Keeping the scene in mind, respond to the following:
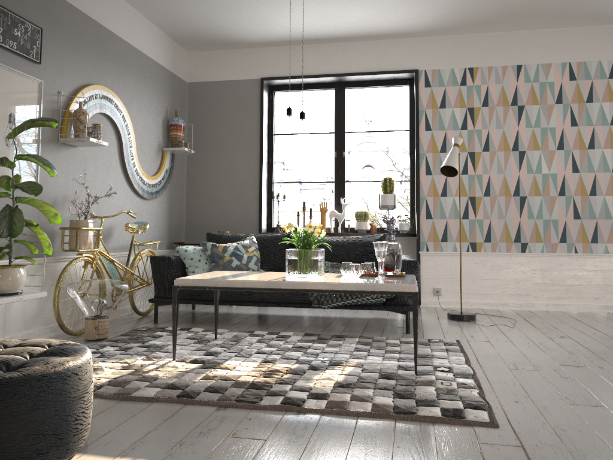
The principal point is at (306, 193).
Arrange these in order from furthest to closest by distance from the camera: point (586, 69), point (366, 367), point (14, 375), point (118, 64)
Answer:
point (586, 69) → point (118, 64) → point (366, 367) → point (14, 375)

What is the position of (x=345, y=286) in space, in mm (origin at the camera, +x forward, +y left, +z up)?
(3002, -219, -522)

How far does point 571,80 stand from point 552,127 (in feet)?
1.76

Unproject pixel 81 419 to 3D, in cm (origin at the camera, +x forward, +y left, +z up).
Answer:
(186, 79, -79)

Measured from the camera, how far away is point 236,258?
475 cm

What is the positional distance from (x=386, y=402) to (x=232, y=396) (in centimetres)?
71

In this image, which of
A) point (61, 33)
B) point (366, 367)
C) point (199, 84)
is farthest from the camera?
point (199, 84)

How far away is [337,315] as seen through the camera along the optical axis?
16.6ft

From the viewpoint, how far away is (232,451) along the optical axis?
6.27 feet

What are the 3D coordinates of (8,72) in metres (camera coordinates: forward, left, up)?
(3.57, 2.01, 0.82)

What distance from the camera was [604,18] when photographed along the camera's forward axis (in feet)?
17.8

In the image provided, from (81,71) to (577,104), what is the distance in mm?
4896

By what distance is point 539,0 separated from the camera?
5.03m

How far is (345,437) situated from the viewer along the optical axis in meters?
2.05

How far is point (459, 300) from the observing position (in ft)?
18.7

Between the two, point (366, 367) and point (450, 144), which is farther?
point (450, 144)

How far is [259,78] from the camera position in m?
6.32

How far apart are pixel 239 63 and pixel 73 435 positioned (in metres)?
5.16

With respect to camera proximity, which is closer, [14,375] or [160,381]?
[14,375]

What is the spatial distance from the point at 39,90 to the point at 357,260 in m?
2.91

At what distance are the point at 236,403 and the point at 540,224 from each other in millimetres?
4275

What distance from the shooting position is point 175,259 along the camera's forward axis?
465 cm
